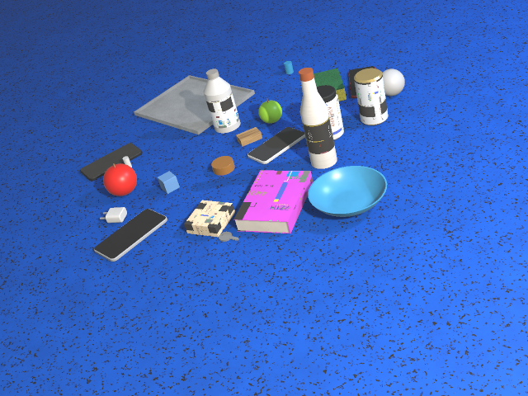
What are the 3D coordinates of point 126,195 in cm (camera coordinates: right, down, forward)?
(-32.6, -0.5, 169.2)

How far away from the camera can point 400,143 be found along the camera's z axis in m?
1.61

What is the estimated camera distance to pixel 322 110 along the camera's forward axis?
1524 mm

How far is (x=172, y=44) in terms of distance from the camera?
7.812 ft

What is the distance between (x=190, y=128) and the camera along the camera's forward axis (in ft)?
6.18

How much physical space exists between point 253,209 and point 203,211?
0.12 m

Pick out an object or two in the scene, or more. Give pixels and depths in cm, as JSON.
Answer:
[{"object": "bottle", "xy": [316, 123], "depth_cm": 153.3}, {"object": "phone", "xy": [108, 159], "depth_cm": 183.5}]

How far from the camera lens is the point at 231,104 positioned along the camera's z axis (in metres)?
1.80

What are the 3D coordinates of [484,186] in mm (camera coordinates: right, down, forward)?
(442, -22, 1426)

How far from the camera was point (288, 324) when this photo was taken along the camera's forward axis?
48.89 inches

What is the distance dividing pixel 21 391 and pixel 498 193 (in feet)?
3.17

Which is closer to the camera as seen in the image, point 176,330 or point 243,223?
point 176,330

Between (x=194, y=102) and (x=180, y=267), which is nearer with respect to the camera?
(x=180, y=267)

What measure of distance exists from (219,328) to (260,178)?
412 millimetres

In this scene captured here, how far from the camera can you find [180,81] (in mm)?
2113

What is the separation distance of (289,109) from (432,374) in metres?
0.93

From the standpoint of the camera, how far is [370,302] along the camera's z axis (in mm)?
1241
